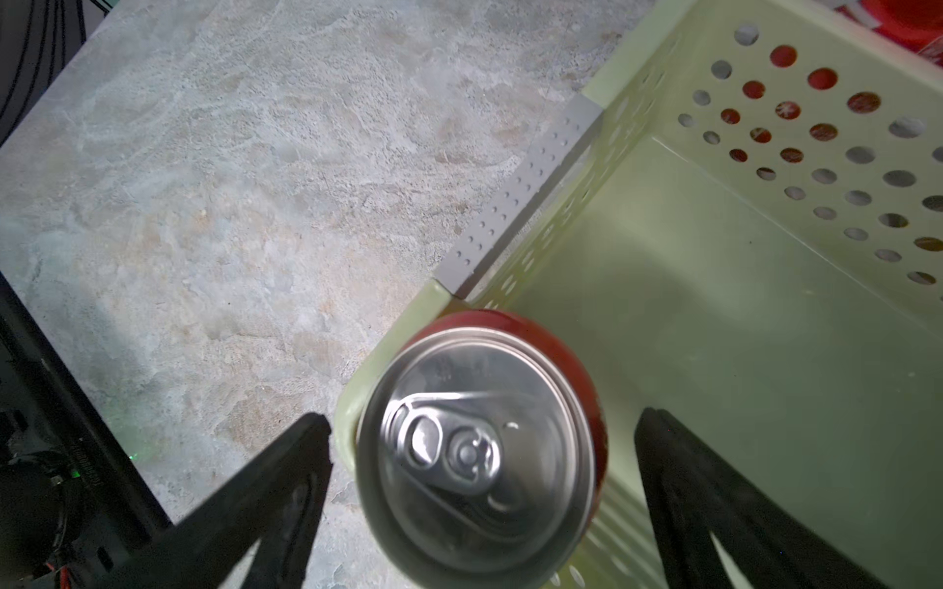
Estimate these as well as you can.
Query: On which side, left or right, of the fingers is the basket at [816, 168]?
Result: Right.
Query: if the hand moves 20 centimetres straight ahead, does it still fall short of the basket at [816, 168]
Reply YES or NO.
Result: NO.
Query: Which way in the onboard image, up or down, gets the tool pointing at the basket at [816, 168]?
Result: Up.
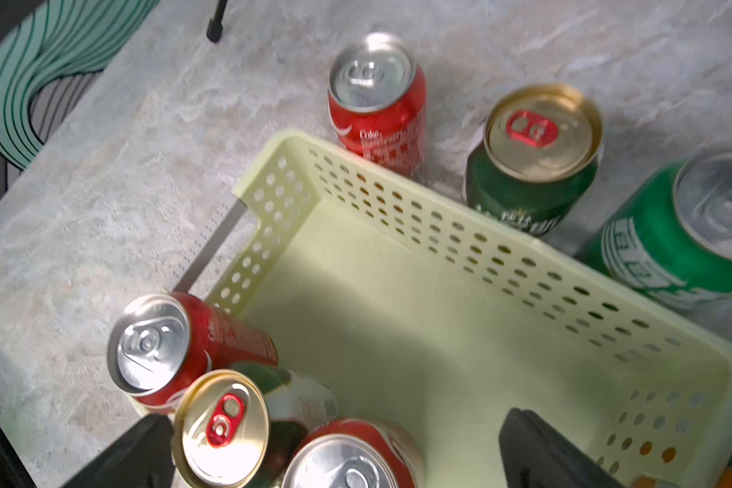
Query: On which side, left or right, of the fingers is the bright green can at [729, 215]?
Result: Right.
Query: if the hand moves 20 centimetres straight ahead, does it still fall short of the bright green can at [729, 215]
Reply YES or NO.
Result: NO.
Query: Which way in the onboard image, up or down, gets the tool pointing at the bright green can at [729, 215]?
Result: Up.
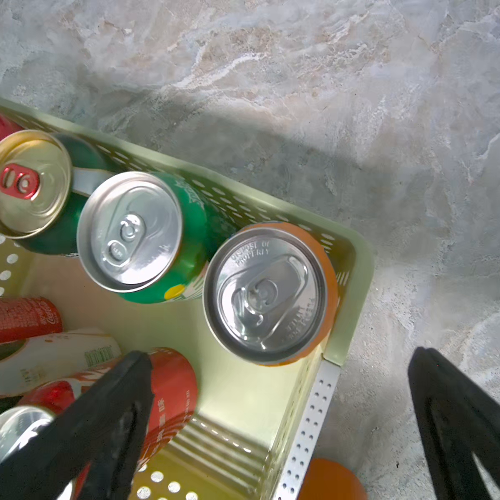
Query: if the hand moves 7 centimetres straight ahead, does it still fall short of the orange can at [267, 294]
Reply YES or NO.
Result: NO.
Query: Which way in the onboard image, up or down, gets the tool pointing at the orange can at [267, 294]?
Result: Up.
